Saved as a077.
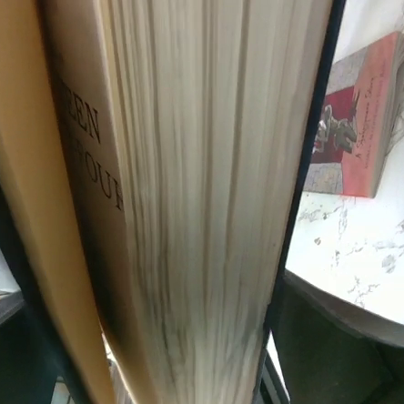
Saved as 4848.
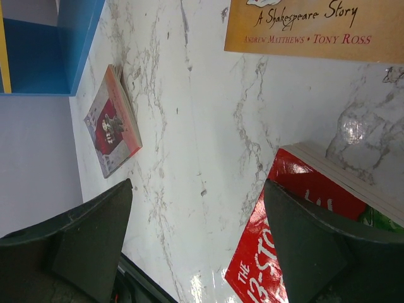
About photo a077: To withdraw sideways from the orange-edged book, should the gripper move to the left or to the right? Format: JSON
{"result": "left"}
